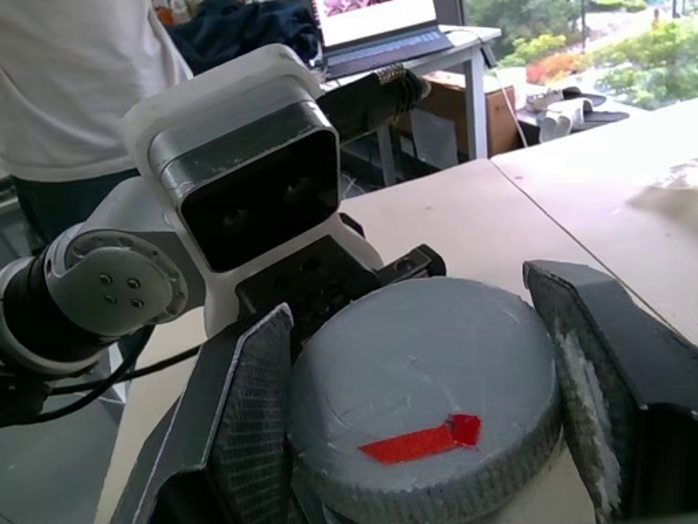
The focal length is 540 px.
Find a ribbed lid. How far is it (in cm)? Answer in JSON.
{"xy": [425, 375], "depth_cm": 8.7}
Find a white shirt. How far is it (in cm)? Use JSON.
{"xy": [52, 47], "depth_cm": 98.6}
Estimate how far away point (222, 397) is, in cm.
7.0
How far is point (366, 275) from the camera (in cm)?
16.4
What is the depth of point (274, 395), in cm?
8.9
